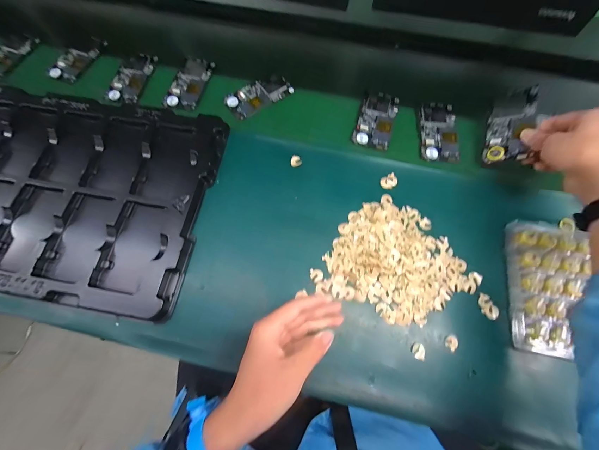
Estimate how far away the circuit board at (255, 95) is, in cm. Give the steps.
Endpoints: (230, 110), (285, 80)
True size ~ 11.9 cm
Apparent size = sqrt((285 - 230)**2 + (110 - 80)**2) = 63 px
Focal length ~ 270 px
Distance from the camera = focal length * true size / apparent size = 270 * 11.9 / 63 = 51.0 cm
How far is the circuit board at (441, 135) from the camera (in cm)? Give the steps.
Endpoints: (435, 103), (440, 161)
True size ~ 10.4 cm
Apparent size = sqrt((440 - 435)**2 + (161 - 103)**2) = 58 px
Distance from the camera = focal length * true size / apparent size = 270 * 10.4 / 58 = 48.4 cm
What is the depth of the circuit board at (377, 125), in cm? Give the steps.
Endpoints: (382, 93), (368, 147)
True size ~ 10.1 cm
Apparent size = sqrt((382 - 368)**2 + (147 - 93)**2) = 56 px
Distance from the camera = focal length * true size / apparent size = 270 * 10.1 / 56 = 48.7 cm
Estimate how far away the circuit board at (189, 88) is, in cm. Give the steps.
Endpoints: (201, 59), (177, 108)
True size ~ 10.6 cm
Apparent size = sqrt((201 - 177)**2 + (108 - 59)**2) = 55 px
Distance from the camera = focal length * true size / apparent size = 270 * 10.6 / 55 = 52.0 cm
